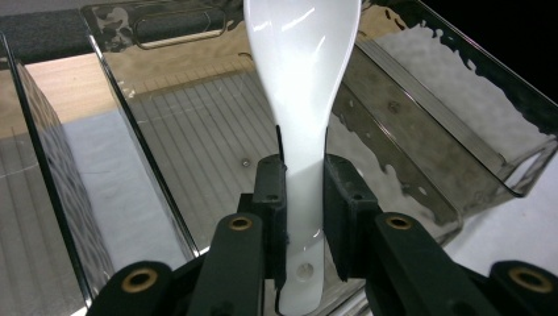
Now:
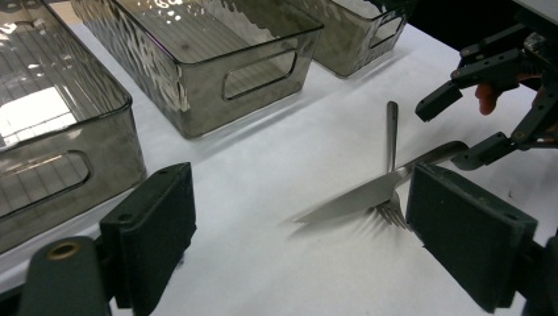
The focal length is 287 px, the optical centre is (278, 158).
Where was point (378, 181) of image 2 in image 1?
out of view
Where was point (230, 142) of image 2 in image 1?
out of view
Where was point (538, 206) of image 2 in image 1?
out of view
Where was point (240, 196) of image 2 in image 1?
out of view
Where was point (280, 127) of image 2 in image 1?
out of view
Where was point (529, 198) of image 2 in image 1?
out of view
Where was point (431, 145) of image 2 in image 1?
out of view
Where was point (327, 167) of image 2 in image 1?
out of view
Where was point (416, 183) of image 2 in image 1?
on the gripper
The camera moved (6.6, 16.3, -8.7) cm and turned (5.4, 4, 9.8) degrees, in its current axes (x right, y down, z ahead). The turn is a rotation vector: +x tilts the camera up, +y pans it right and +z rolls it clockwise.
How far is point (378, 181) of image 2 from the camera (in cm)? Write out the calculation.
Same point in image 1: out of view, so can't triangulate
Estimated depth ~ 25.7 cm
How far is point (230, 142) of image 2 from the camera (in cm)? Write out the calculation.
Same point in image 1: out of view, so can't triangulate
Estimated depth ~ 25.8 cm
